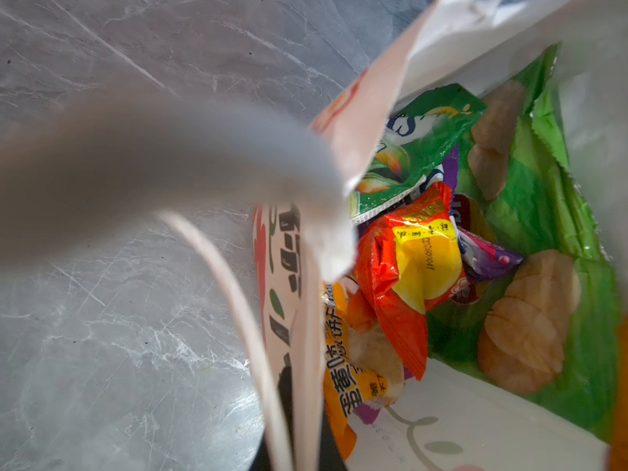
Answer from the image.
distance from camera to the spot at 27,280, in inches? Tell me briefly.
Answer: The distance from the camera to the spot at 27,280 is 9.7 in.
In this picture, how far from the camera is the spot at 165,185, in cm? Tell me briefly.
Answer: From the viewpoint of this photo, the spot at 165,185 is 28.3 cm away.
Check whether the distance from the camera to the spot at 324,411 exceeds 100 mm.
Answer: no
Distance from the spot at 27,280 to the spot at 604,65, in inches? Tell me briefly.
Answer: Measured in 3D, the distance from the spot at 604,65 to the spot at 27,280 is 17.9 in.
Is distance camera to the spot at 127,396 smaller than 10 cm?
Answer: no
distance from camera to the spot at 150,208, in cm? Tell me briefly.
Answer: The spot at 150,208 lies at roughly 28.1 cm from the camera.
